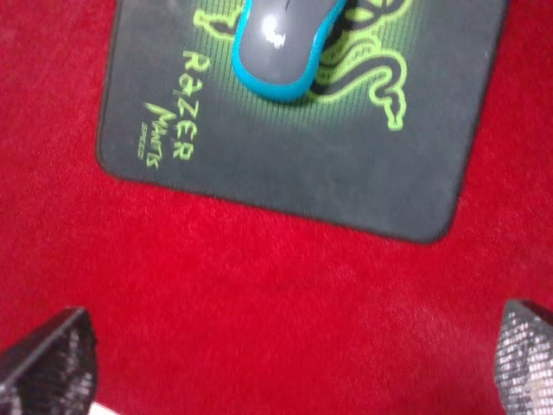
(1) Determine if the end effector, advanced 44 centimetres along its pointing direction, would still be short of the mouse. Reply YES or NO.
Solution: NO
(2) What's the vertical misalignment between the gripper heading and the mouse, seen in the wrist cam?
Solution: A correction of 4.8 centimetres up.
